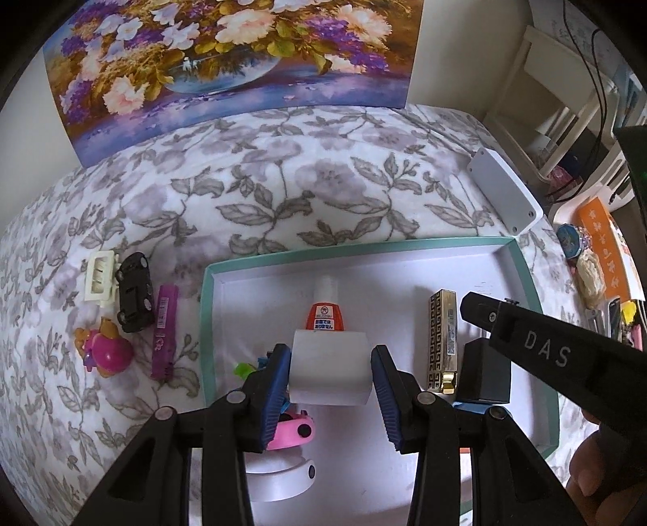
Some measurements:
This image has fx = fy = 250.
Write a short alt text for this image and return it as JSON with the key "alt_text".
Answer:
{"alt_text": "Black gripper jaws over a white tray with a green rim, holding small objects on a floral cloth, with a flower painting behind"}
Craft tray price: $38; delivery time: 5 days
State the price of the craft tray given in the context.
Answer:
$38
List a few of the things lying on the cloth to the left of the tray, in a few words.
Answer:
Black toy car, purple tube, pink and orange toy, cream plastic piece
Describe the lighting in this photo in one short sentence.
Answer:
The scene is softly lit, with darker areas around the corners.
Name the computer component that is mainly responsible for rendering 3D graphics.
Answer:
The graphics card (GPU)
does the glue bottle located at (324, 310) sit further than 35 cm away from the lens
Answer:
no
